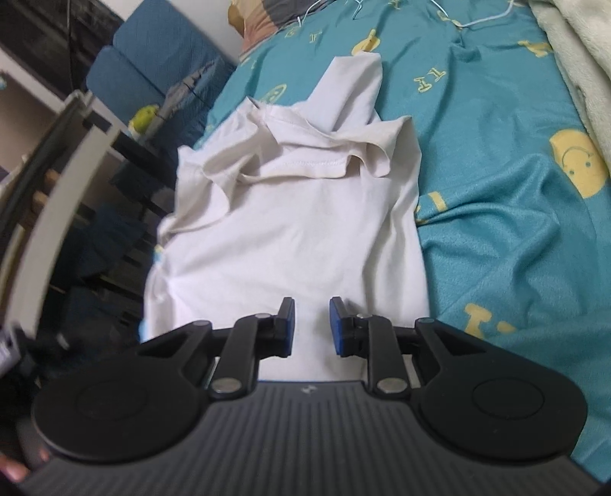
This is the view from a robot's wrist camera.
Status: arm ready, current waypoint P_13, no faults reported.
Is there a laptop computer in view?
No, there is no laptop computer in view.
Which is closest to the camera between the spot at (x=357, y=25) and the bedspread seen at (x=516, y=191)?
The bedspread seen at (x=516, y=191).
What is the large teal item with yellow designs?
It is a piece of bedding spread over a bed.
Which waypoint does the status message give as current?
P_13
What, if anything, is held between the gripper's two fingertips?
Nothing that can be seen.
